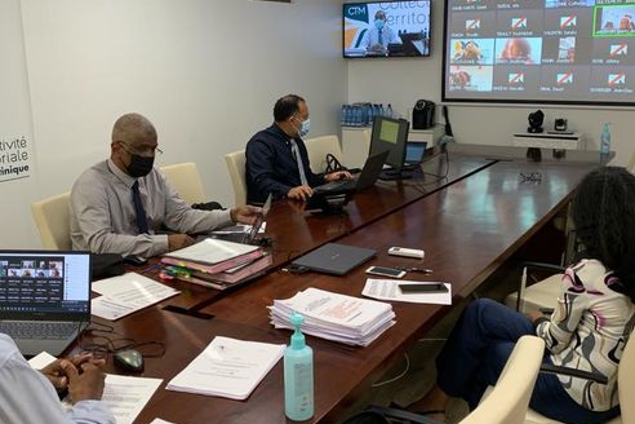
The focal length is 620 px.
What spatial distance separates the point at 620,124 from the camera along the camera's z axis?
5.61m

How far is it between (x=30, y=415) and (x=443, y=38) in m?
5.78

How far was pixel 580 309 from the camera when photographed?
1854mm

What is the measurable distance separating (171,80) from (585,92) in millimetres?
3673

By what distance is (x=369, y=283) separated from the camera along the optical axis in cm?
209

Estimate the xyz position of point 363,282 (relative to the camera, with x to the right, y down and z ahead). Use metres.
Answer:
(0.15, 0.24, 2.11)

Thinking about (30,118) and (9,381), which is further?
(30,118)

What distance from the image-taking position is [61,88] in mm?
3804

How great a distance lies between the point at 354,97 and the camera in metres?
6.83

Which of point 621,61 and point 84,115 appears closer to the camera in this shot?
point 84,115

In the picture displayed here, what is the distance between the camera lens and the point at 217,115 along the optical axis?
5.08 m

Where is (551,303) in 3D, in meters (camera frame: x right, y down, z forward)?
(1.00, 0.39, 2.70)

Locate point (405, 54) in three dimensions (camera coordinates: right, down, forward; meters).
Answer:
(0.89, -1.59, 6.31)

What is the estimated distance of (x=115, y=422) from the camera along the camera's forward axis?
1.28m

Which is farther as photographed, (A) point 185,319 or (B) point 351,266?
(B) point 351,266

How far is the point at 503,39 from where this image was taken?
5881 mm

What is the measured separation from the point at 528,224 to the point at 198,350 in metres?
1.81

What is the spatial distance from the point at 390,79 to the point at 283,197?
3486mm

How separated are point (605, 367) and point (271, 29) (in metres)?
4.45

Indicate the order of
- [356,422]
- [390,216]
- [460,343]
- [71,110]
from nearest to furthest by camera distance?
[356,422] < [460,343] < [390,216] < [71,110]

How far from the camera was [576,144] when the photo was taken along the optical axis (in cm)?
563

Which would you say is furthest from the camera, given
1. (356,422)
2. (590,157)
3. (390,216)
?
(590,157)

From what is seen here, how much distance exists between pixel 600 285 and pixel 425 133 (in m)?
4.43
